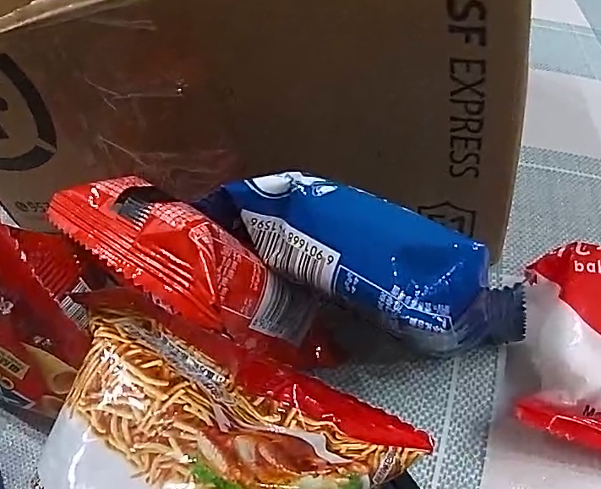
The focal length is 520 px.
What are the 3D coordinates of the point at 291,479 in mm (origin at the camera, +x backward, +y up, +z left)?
(-80, -39, 0)

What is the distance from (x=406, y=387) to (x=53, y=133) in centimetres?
13.9

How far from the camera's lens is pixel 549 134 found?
21.6 centimetres

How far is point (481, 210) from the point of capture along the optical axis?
0.15 metres

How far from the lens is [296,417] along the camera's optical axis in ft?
0.30

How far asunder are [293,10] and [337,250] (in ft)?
0.18

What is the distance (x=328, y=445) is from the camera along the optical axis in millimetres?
88

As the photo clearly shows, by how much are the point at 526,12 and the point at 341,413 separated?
0.312 ft

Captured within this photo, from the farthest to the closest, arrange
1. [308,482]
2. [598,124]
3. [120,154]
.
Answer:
[598,124]
[120,154]
[308,482]

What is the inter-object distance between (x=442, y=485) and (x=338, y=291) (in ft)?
0.20

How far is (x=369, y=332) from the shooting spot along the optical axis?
6.26 inches

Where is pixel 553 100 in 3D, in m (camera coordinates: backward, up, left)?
(-0.234, 0.076, -0.130)

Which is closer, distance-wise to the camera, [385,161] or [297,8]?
[297,8]

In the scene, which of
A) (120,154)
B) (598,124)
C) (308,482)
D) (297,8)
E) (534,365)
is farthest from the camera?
(598,124)

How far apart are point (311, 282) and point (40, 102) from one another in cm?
10.6

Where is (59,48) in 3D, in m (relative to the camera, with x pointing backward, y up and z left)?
(-0.132, 0.060, 0.066)

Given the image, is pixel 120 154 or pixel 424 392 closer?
pixel 424 392

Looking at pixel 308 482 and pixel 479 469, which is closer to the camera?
pixel 308 482

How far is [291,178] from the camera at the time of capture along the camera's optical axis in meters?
0.12

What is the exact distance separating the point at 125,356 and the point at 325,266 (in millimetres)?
48

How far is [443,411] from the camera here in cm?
13.8

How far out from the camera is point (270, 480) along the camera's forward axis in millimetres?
79

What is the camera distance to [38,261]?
10.9 cm
